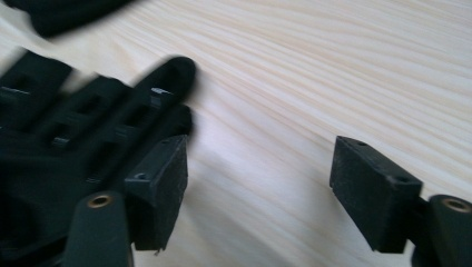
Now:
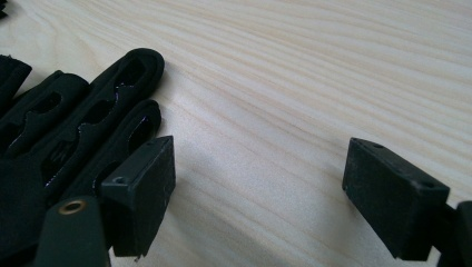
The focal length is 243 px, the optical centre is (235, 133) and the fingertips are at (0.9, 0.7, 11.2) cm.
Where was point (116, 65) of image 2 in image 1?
[156, 72]
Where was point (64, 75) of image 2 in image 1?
[104, 78]
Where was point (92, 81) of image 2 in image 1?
[135, 87]
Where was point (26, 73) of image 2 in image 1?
[66, 74]
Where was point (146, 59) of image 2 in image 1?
[182, 67]
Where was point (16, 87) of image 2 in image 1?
[56, 86]
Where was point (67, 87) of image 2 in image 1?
[107, 90]
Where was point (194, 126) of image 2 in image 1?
[219, 129]
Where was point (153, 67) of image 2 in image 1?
[187, 74]
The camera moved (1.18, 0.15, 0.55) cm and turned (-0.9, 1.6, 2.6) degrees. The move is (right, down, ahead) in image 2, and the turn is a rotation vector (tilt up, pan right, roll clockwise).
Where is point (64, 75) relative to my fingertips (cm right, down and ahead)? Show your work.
Same point in image 1: (104, 78)
Lens distortion: small
Corrected for the turn = (104, 78) rotated by (0.9, -1.6, -2.6) degrees = (92, 79)
Shift in x = 92 − 64 = 28 px
Pixels from centre = 92 − 235 = -143 px
Depth = (focal length × move right − pixels from centre × move ahead) / shift = (243 × 1.18 − (-143) × 0.55) / 28 = (286.74 − (-78.65)) / 28 = 365.39 / 28 = 13.0 cm
Right of the camera ≈ -9.3 cm
Down from the camera ≈ -3.2 cm
From the fingertips = (right, down, depth) − fingertips = (-9.3, -3.2, 13.0) − (0.9, 0.7, 11.2) = (-10.2, -3.9, 1.8) cm
Between the fingers? no
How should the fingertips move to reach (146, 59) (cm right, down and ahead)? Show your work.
Same point in image 1: (182, 67)
Lens distortion: small
Corrected for the turn = (182, 67) rotated by (0.9, -1.6, -2.6) degrees = (172, 65)
Shift in x = 172 − 146 = 26 px
Pixels from centre = 172 − 235 = -63 px
Depth = (focal length × move right − pixels from centre × move ahead) / shift = (243 × 1.18 − (-63) × 0.55) / 26 = (286.74 − (-34.65)) / 26 = 321.39 / 26 = 12.4 cm
Right of the camera = (x − centre x) × depth / focal length = (146 − 235) × 12.4 / 243 = -4.5 cm
Down from the camera = (y − centre y) × depth / focal length = (59 − 133) × 12.4 / 243 = -3.8 cm
From the fingertips = (right, down, depth) − fingertips = (-4.5, -3.8, 12.4) − (0.9, 0.7, 11.2) = (-5.4, -4.5, 1.2) cm
Between the fingers? no
